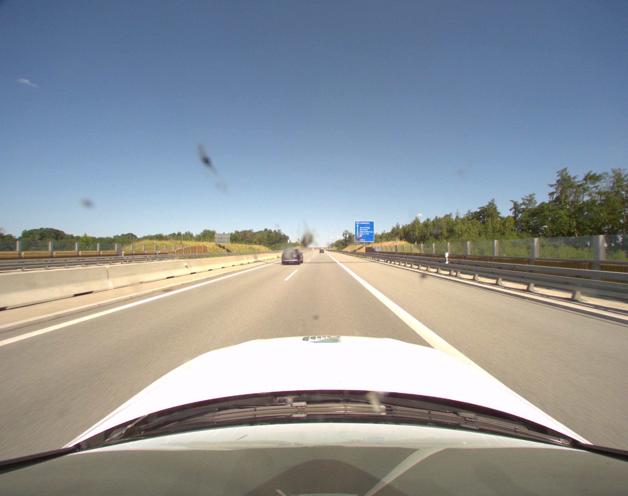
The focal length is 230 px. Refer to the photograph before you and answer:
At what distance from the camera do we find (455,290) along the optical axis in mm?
8186

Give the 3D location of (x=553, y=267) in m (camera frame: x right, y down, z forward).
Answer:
(7.98, 0.70, 7.96)

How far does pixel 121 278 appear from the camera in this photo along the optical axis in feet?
28.3

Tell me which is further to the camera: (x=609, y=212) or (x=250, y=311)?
(x=609, y=212)

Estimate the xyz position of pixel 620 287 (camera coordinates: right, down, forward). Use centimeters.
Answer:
(649, 87, 505)

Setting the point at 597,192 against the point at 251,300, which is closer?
the point at 251,300

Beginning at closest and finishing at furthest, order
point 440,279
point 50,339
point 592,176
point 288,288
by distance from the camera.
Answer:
1. point 50,339
2. point 288,288
3. point 440,279
4. point 592,176

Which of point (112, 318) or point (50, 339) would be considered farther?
point (112, 318)

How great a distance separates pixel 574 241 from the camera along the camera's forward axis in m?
70.4

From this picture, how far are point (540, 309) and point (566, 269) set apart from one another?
1.87 meters

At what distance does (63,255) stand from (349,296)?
85.2ft

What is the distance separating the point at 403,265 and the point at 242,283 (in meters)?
13.2

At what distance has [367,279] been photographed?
11.6 m

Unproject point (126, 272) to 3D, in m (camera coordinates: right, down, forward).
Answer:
(-7.31, 0.98, 8.95)

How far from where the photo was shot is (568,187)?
7932 centimetres

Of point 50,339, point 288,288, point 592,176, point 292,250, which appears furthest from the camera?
point 592,176

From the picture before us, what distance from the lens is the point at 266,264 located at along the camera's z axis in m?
23.4

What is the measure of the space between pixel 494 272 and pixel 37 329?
509 inches

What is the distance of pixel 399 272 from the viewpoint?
1431cm

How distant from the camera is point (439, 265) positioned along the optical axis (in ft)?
42.5

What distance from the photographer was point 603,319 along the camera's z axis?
4794 millimetres

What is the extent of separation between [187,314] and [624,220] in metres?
94.6

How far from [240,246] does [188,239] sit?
1905 cm
